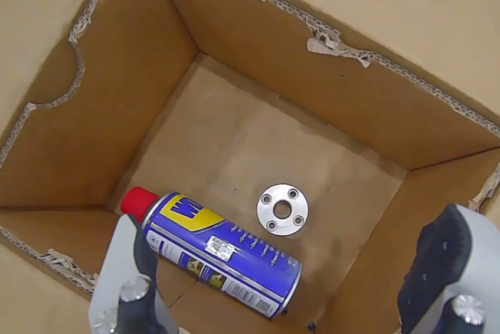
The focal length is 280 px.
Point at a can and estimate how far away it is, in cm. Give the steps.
Pixel: (215, 250)
Endpoints: (124, 197), (292, 295)
Span in pixels = sqrt((292 - 124)^2 + (295 - 197)^2) = 194 px
True span: about 19.7 cm
Depth = focal length * true span / span in pixels = 280 * 19.7 / 194 = 28.4 cm
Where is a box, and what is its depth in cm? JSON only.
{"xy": [383, 62], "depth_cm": 18.1}
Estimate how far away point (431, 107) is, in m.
0.196
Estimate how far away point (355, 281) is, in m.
0.297
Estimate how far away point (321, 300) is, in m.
0.329
